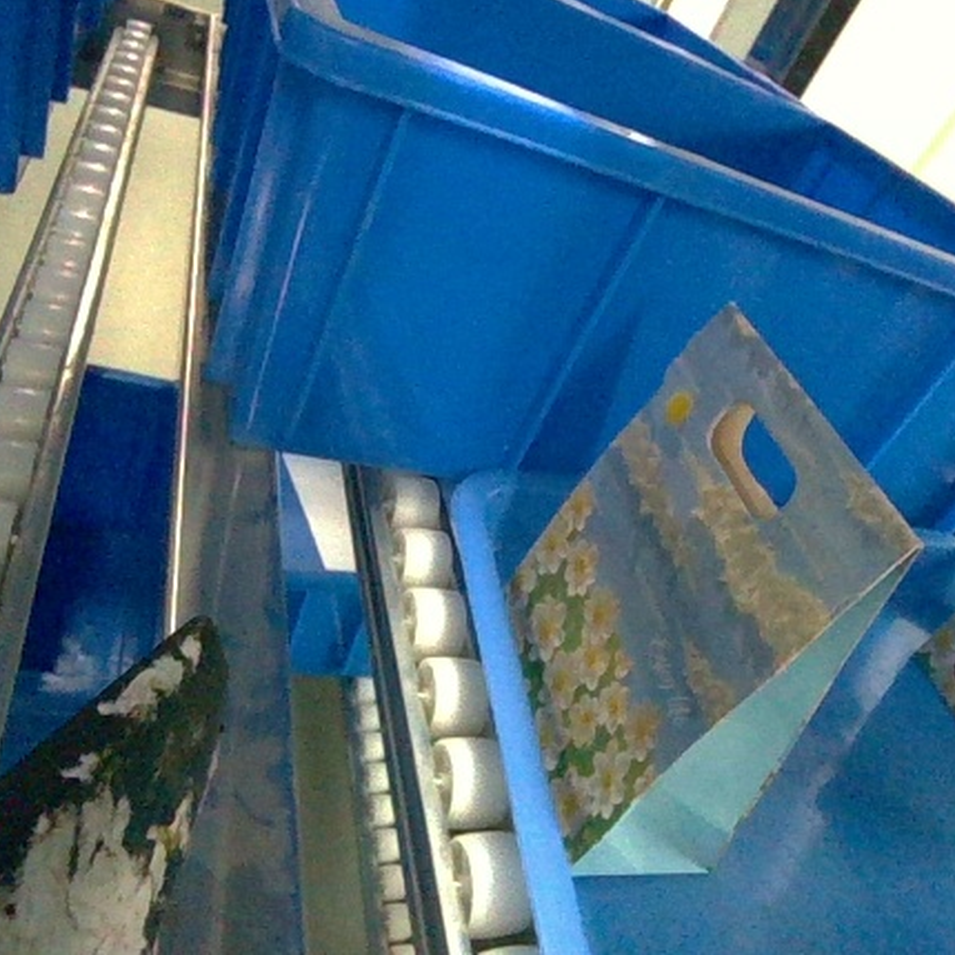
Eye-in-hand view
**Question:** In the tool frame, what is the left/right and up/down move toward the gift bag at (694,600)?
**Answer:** 1.7 inches to the right; 4.3 inches down.

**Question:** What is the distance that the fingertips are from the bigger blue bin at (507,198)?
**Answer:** 9.5 inches.

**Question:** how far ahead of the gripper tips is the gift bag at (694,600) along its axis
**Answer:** 5.3 inches.

